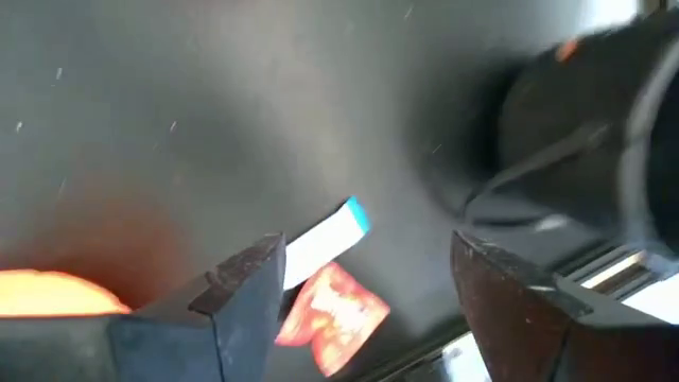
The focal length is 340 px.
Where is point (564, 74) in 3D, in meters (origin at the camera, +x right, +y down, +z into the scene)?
(0.156, -0.079, 0.236)

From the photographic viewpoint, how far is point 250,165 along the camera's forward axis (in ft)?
0.833

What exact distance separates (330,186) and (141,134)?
138 mm

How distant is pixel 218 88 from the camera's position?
23.7cm

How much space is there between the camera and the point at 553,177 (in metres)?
0.246

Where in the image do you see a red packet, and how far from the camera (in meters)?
(334, 308), 0.297 meters

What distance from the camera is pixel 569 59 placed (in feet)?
0.782

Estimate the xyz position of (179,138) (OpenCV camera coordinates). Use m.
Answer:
(-0.109, -0.035, 0.236)

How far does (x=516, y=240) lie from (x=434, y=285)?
3.89 inches

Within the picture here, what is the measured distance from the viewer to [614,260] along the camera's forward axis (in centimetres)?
38.3

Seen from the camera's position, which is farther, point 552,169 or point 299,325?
point 299,325

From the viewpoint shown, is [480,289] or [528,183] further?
[528,183]

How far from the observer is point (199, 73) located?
0.760 ft

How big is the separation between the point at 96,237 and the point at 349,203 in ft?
0.599

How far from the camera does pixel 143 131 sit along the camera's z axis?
0.229 meters

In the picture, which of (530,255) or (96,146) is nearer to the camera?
(96,146)

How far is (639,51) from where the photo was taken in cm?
19.1

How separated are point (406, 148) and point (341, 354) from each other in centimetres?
19.2

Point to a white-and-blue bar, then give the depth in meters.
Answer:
(323, 239), 0.278 meters
